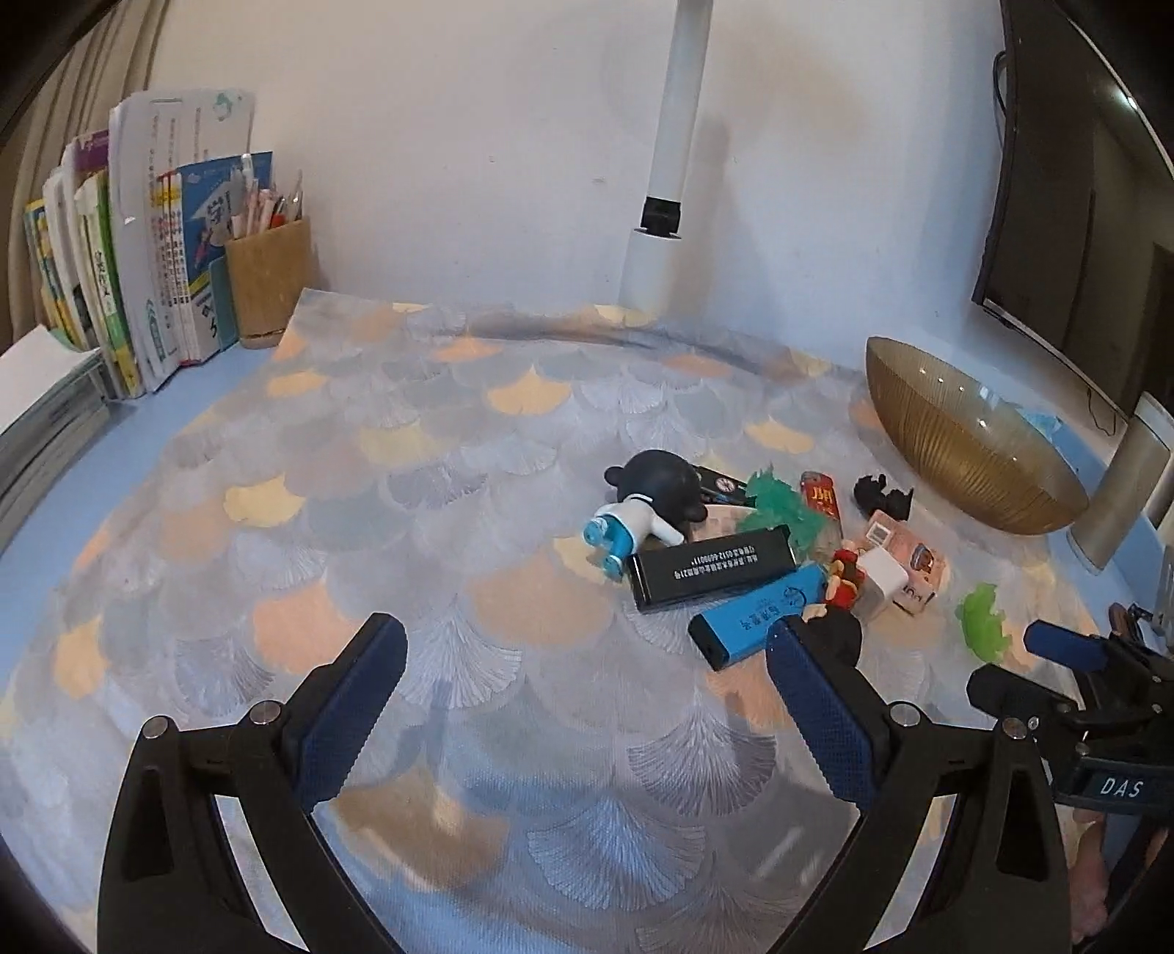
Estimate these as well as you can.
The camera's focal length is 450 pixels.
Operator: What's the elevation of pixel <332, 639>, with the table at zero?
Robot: about 0.0 cm
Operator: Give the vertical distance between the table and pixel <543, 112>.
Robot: about 22.0 cm
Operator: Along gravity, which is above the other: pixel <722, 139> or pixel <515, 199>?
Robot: pixel <722, 139>
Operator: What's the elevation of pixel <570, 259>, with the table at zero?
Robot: about 6.7 cm
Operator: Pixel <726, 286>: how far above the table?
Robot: about 6.5 cm
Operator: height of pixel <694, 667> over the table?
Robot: about 0.0 cm
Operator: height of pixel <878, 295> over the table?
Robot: about 10.7 cm
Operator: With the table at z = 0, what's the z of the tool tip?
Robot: about 4.1 cm
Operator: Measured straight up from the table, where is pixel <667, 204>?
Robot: about 14.1 cm
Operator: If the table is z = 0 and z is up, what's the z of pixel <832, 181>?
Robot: about 21.4 cm
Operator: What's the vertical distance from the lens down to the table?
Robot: about 15.1 cm
